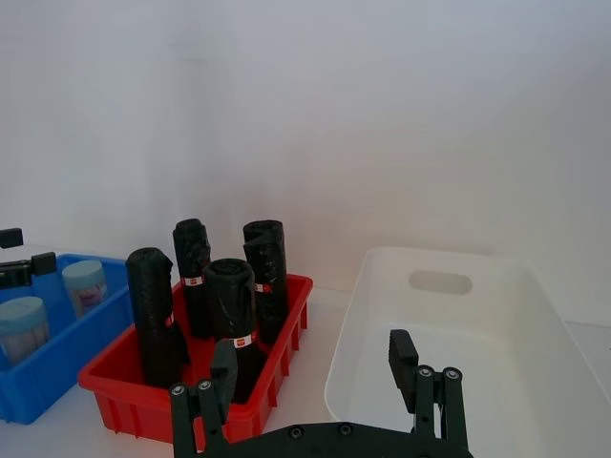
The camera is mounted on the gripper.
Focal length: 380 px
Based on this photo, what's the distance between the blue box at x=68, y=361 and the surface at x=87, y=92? 431mm.
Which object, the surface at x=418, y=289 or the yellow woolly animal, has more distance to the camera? I'd need a view that shows the yellow woolly animal, and this one doesn't.
